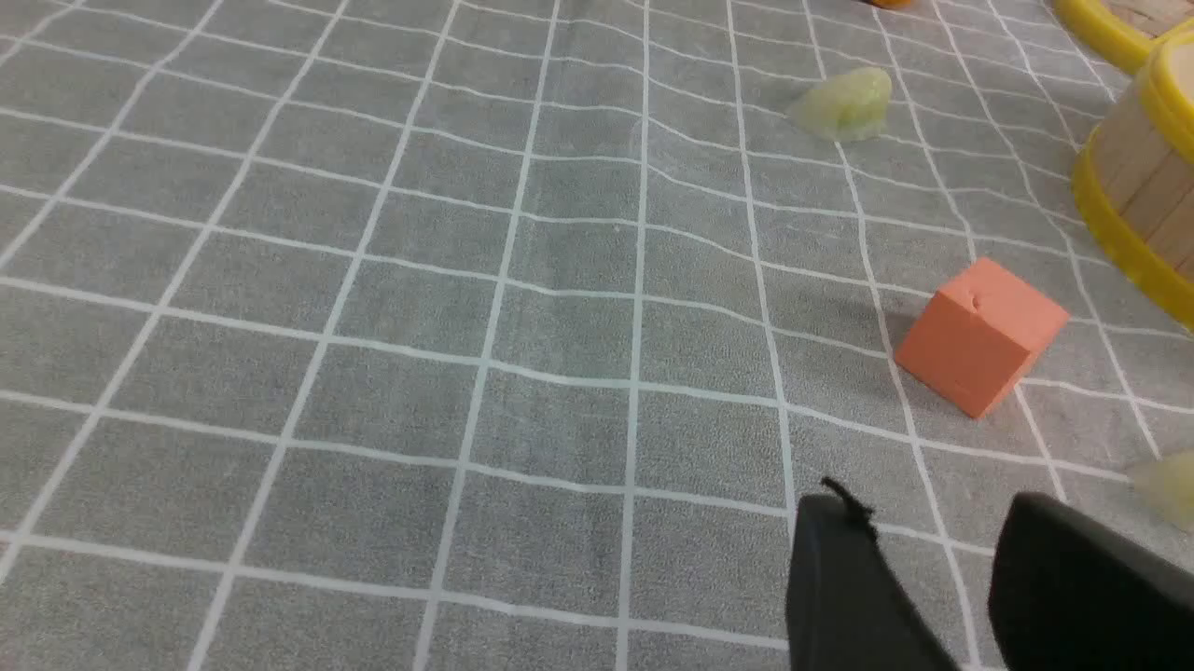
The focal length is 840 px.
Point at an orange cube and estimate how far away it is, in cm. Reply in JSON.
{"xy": [978, 335], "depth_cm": 27.5}
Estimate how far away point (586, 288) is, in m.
0.291
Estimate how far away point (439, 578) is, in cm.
20.8
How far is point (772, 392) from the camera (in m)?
0.276
